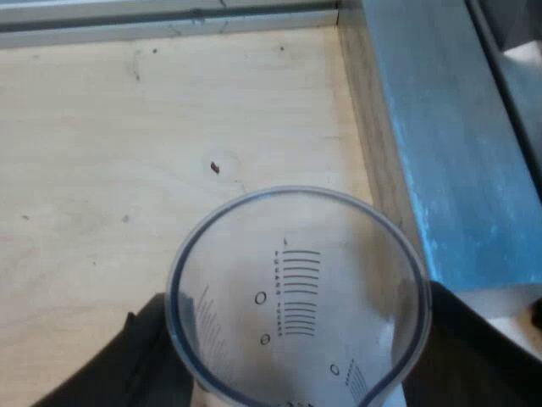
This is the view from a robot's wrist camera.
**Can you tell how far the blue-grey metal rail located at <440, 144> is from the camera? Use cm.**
21.1 centimetres.

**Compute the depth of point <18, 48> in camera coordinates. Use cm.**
29.8 centimetres.

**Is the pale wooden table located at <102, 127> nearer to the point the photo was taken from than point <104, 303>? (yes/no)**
No.

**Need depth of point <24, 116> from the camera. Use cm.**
27.6 centimetres.

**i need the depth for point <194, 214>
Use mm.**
250 millimetres.

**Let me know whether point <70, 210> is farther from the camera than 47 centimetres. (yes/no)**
No.

